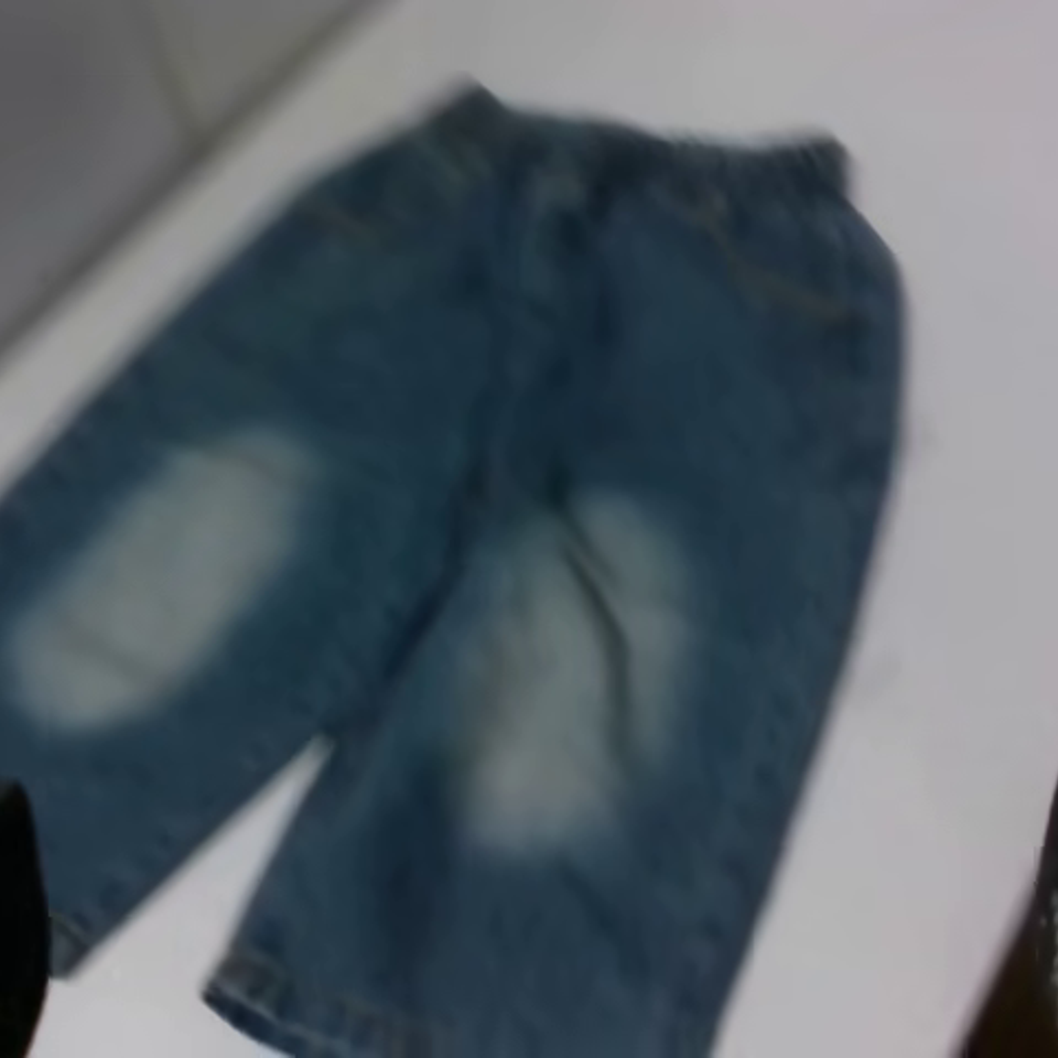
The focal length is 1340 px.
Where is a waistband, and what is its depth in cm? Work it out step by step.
Position in the image: (474, 126)
Endpoints: (429, 119), (846, 179)
Size in the image = √((846 − 429)² + (179 − 119)²) = 421 px
Actual size ≈ 18.7 cm
Depth = focal length × actual size / size in the image = 1340 × 18.7 / 421 = 59.5 cm
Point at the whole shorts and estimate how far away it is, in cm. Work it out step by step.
Position in the image: (483, 494)
Endpoints: (70, 426), (829, 691)
Size in the image = √((829 − 70)² + (691 − 426)²) = 804 px
Actual size ≈ 31.8 cm
Depth = focal length × actual size / size in the image = 1340 × 31.8 / 804 = 53.0 cm
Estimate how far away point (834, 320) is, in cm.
54.0
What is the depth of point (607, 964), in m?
0.427
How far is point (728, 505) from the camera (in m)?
0.503
